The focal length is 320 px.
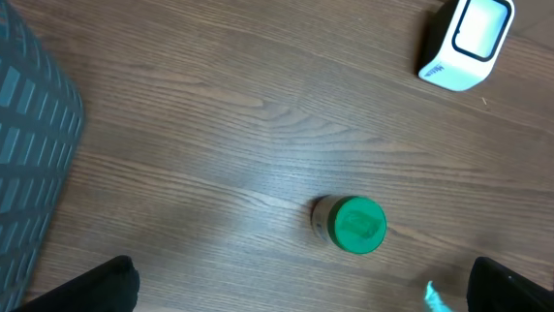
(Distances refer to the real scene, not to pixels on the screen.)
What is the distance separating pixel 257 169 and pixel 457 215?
32.4 cm

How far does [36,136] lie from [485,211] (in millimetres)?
592

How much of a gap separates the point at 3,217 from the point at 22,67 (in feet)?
0.400

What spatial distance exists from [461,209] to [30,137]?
547mm

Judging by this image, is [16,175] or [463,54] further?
[463,54]

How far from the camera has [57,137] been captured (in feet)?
1.045

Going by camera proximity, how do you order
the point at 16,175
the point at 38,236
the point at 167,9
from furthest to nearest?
the point at 167,9
the point at 38,236
the point at 16,175

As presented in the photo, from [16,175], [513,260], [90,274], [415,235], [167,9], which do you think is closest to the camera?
[90,274]

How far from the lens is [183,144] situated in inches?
16.04

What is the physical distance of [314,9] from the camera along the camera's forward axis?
46.3 cm

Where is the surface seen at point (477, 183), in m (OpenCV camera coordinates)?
(0.323, 0.045, 0.490)

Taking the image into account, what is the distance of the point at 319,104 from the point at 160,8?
245mm

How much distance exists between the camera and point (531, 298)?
2.46 inches

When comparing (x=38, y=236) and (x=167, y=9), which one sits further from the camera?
(x=167, y=9)

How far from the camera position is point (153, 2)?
0.418 meters

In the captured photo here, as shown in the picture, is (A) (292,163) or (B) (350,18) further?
(B) (350,18)

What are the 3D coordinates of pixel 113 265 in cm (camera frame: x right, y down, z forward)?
(-4.5, 3.0, 8.8)

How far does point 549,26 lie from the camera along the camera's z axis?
55.2 cm

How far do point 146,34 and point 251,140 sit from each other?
0.189m

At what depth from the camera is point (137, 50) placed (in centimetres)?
40.8

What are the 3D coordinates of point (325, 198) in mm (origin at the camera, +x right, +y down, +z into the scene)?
(68, 59, 435)

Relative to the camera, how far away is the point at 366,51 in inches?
18.63

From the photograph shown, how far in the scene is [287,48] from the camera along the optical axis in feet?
1.471
